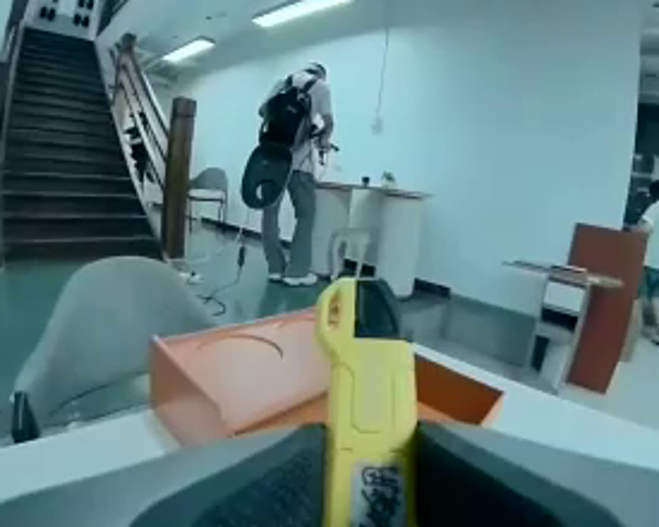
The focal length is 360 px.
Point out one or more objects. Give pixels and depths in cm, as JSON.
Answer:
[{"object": "knife", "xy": [370, 521], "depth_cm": 8.9}, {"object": "box", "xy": [262, 365], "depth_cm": 32.9}]

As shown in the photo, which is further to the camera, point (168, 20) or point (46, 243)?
point (168, 20)

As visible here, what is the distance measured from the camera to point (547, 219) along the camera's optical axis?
2191 mm

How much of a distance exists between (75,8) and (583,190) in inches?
364.18

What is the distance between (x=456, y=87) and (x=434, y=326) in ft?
6.08

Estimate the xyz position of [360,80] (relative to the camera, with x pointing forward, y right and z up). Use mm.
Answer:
(3113, 264, 1700)

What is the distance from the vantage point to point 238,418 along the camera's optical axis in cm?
24.8

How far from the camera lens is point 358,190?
3.06 m

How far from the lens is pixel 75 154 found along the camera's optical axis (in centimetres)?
324.3

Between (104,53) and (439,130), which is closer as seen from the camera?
(439,130)

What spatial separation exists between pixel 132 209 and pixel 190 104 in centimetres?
114.7

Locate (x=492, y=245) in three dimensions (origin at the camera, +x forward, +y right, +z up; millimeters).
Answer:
(2465, 1180, 126)

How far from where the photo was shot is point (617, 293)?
72.93 inches

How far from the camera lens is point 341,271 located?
3.08 metres

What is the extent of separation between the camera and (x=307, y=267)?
2723 millimetres

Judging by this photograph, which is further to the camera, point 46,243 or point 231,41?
point 231,41

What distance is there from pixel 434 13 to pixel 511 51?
790 millimetres

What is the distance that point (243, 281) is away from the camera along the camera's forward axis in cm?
265.6
